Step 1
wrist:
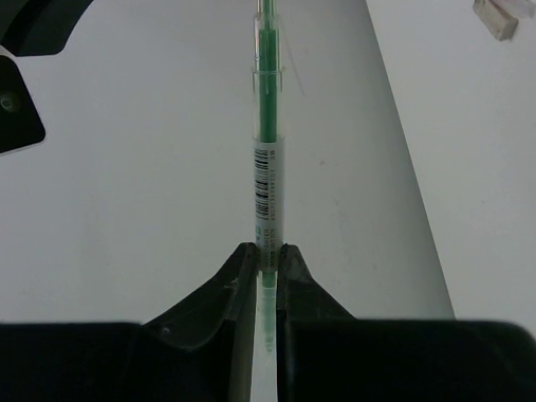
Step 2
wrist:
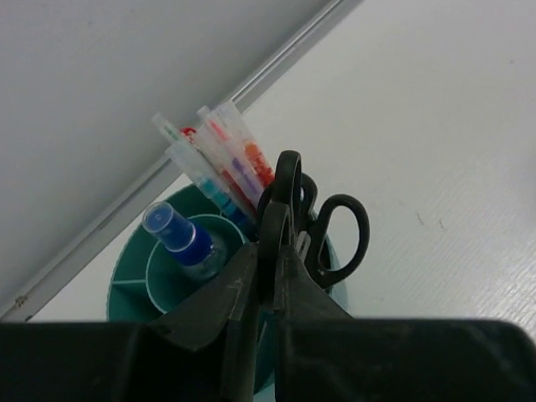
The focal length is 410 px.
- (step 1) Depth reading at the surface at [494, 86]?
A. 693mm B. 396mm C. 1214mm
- B
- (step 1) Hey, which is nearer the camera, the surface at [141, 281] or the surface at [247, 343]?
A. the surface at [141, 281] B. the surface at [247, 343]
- B
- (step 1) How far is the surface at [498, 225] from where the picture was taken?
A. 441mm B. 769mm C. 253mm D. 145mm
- A
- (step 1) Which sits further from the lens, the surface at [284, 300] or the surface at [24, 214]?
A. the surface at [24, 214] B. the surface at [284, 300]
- A
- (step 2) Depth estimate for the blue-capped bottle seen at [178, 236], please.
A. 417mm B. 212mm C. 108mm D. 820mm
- B
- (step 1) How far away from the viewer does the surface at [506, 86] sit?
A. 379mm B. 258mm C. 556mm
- A
